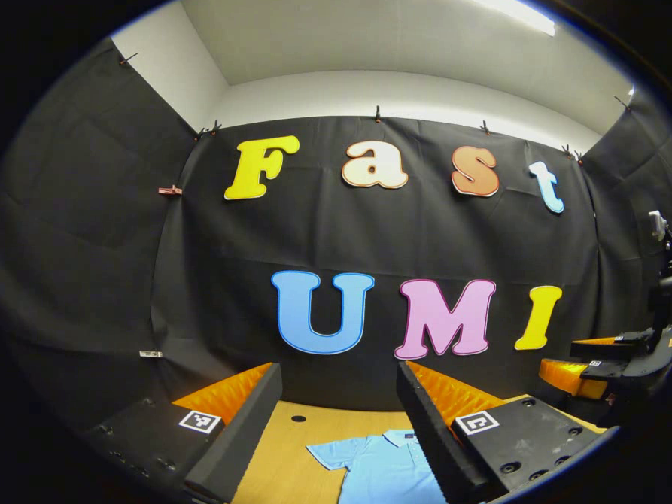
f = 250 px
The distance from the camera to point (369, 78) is 1104 mm.
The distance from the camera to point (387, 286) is 751 mm.
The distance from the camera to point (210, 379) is 717 mm.
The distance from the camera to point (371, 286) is 752 mm.
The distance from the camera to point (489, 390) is 671 mm.
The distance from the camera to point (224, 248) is 822 mm.
